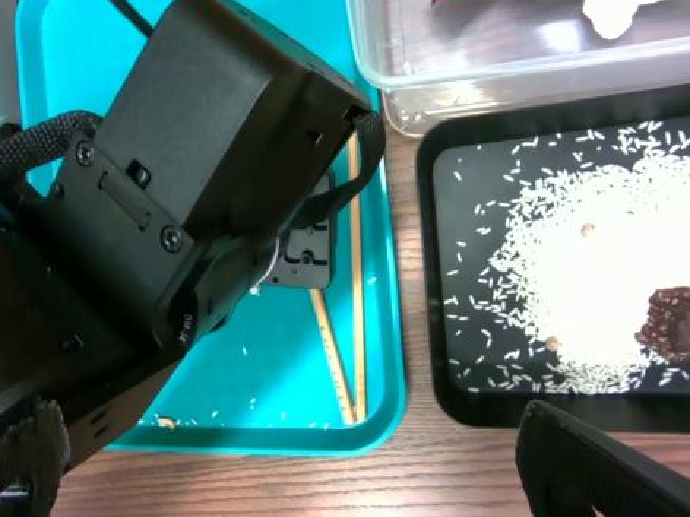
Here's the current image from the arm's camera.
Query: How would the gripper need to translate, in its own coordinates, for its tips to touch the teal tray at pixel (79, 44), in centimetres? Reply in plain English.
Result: Roughly 18.2 centimeters to the left, 6.6 centimeters up and 36.9 centimeters forward.
